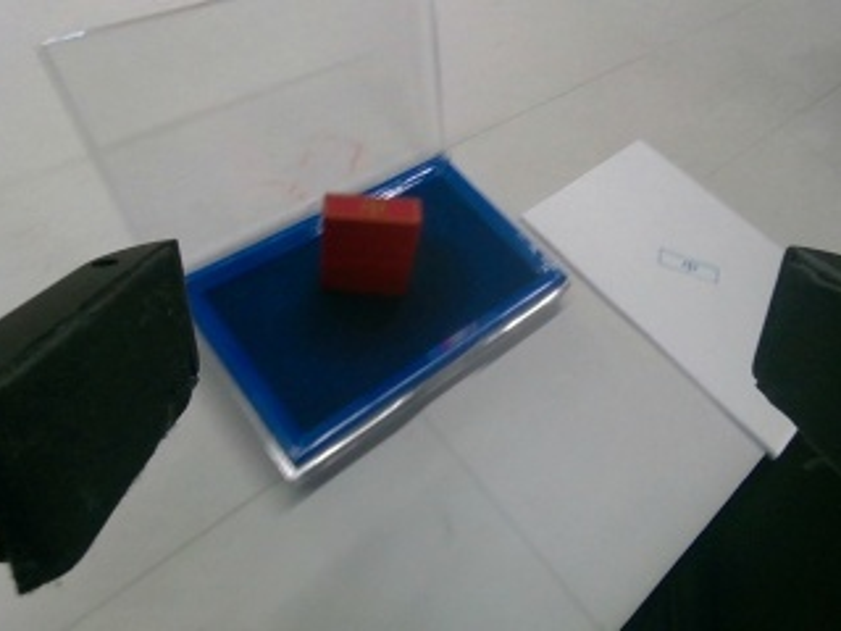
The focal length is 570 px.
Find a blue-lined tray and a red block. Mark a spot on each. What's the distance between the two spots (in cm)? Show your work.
Blue-lined tray: at (329, 356), depth ≈ 20.3 cm
Red block: at (371, 227), depth ≈ 19.1 cm
Gap in the image plane ≈ 4.7 cm
Depth gap = 20.3 − 19.1 = 1.2 cm
Straight-line distance = √(gap in the image plane² + depth gap²) = √(4.7² + 1.2²) = 4.9 cm
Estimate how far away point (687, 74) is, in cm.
36.5
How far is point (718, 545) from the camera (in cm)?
21.0
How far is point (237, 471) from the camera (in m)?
0.191
